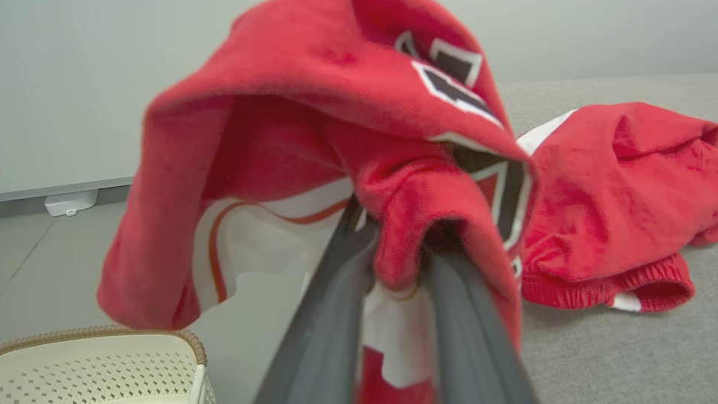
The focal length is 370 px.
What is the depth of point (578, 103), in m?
0.469
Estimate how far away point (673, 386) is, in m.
0.203
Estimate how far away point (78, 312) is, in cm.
62.0
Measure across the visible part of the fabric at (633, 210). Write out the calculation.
Physical size: about 15.1 cm
Opposite edges: (631, 103), (636, 311)
Apparent size = sqrt((636 - 631)^2 + (311 - 103)^2) = 208 px
